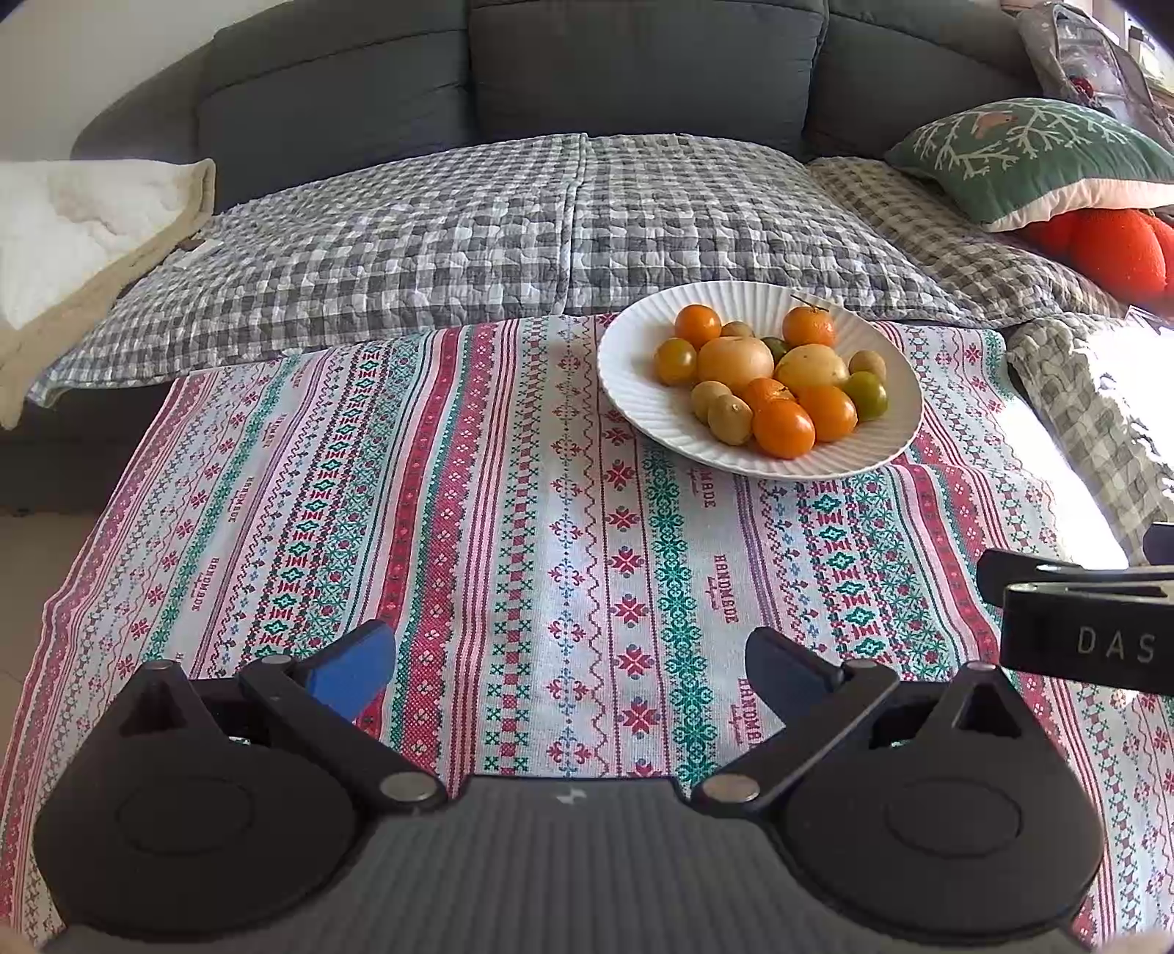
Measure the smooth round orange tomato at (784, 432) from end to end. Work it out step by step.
True size ≈ 3.3 cm
Endpoints: (769, 401), (797, 457)
Size in the image = √((797 - 769)² + (457 - 401)²) = 63 px
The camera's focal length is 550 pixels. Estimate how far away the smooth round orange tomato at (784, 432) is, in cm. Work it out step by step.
Distance = focal length · true size / size in the image = 550 · 3.3 / 63 = 28.8 cm
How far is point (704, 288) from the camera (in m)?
0.387
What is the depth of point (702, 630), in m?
0.253
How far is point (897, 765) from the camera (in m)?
0.057
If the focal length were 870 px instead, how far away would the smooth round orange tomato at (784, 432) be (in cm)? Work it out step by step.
Distance = focal length · true size / size in the image = 870 · 3.3 / 63 = 45.6 cm
